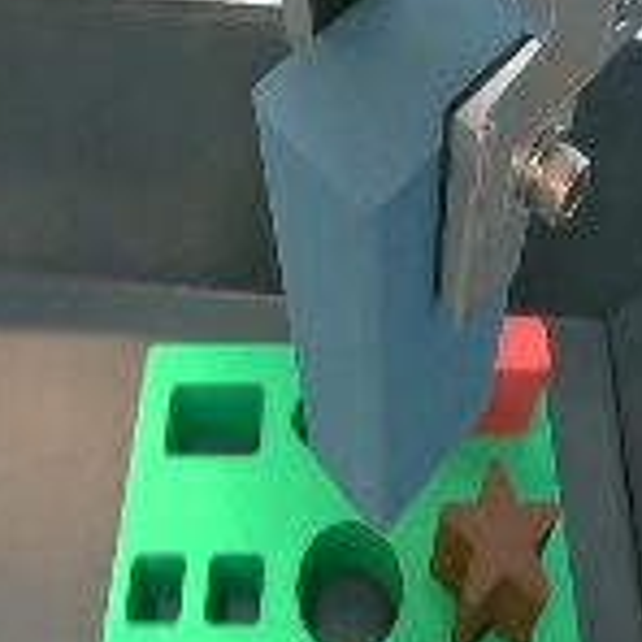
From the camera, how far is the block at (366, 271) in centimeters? 12.8
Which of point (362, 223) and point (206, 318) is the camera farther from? point (206, 318)
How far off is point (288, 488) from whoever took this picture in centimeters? 36.0
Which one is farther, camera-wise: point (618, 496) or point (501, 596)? point (618, 496)
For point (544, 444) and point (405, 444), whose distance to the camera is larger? point (544, 444)
